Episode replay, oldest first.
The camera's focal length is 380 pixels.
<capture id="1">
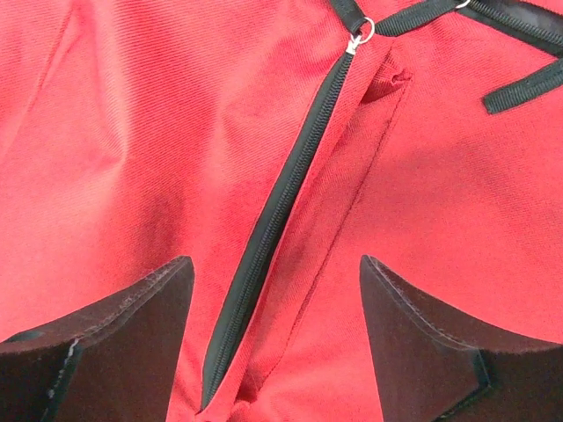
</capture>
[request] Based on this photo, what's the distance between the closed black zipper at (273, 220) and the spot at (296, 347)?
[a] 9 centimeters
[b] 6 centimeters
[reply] [a]
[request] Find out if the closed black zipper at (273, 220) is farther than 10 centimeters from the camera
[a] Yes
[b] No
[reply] [a]
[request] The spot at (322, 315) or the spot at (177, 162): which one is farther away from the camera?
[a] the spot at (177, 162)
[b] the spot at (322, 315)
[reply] [b]
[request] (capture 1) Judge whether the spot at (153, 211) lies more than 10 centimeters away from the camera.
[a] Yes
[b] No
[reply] [a]
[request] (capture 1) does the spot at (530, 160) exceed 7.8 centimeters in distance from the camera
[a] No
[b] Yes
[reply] [b]
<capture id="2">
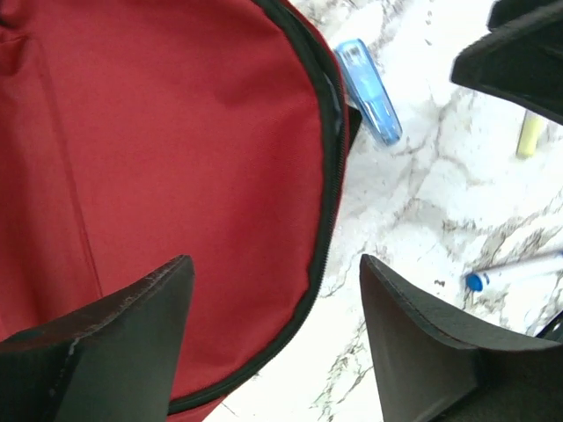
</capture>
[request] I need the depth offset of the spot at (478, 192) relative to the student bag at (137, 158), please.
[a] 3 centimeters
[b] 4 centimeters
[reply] [b]
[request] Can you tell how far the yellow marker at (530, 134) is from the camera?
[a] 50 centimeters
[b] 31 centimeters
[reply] [b]
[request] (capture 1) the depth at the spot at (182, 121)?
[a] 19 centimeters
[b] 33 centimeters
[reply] [a]
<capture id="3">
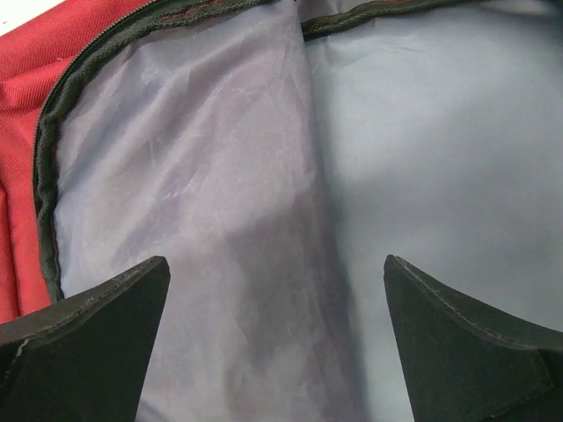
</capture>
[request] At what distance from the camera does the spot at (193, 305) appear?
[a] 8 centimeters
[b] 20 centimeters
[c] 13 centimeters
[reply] [b]
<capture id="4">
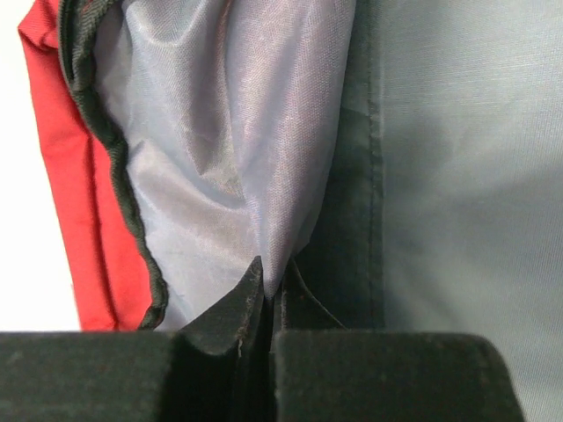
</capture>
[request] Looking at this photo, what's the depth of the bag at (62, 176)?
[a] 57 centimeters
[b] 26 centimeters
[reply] [b]
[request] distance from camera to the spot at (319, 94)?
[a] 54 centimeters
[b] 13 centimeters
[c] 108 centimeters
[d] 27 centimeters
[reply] [b]
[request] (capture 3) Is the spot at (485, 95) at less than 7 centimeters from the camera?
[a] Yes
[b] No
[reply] [b]
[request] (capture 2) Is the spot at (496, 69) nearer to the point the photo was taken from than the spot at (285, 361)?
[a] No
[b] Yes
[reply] [b]
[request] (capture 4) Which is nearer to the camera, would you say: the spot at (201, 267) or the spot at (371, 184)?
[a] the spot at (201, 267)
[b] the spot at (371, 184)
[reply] [b]
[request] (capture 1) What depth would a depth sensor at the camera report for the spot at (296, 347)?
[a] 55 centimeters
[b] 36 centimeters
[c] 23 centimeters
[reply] [c]
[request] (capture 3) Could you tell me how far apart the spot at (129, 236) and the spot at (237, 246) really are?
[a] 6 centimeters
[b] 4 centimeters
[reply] [a]
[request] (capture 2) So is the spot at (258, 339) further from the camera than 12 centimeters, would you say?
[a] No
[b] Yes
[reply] [b]
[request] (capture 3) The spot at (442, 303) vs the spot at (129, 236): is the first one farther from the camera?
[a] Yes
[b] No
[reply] [b]
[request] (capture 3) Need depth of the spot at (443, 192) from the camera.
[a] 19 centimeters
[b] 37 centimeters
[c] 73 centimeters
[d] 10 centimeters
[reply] [a]
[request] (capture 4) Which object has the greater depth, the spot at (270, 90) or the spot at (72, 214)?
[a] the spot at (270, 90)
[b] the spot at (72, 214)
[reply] [b]
